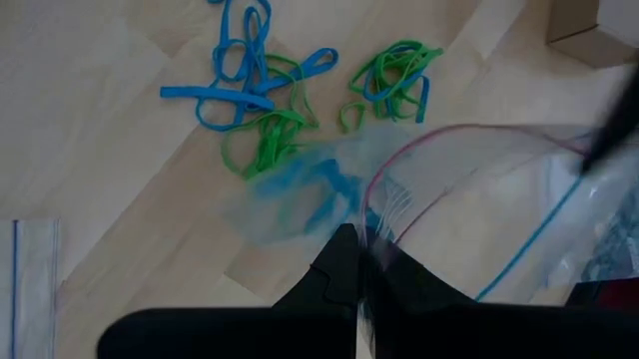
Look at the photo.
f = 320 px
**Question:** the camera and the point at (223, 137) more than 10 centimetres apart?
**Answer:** Yes.

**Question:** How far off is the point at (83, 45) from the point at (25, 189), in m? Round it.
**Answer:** 0.10 metres.

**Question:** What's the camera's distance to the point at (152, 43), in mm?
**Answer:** 229 millimetres.

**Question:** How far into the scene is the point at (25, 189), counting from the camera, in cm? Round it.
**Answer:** 21 centimetres.

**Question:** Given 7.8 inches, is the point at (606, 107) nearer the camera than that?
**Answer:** No.

